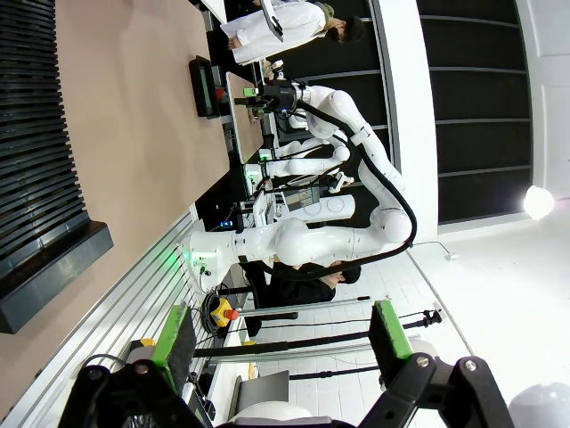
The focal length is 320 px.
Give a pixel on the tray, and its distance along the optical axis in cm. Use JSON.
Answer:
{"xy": [197, 86], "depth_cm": 83.2}

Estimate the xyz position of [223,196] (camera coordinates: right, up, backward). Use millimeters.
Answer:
(-398, 146, -2090)

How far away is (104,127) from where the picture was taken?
408 mm

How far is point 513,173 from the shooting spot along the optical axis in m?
4.743

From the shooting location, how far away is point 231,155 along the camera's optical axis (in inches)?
81.03

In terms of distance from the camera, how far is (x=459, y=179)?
486.8cm

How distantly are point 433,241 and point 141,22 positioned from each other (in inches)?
210.50

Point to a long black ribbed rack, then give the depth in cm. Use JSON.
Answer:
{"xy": [40, 160], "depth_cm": 25.2}

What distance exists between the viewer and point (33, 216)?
0.237 meters

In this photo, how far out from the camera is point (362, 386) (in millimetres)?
2724

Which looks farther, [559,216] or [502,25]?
[559,216]

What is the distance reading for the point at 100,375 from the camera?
0.314 feet

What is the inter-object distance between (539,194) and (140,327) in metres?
3.259

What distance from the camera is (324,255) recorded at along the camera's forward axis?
0.989 m

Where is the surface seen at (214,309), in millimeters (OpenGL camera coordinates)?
(-254, -328, -1115)

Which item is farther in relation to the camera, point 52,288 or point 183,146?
point 183,146

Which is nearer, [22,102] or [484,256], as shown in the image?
[22,102]

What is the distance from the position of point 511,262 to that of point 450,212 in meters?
1.525

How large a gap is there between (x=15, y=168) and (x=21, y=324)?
137 millimetres
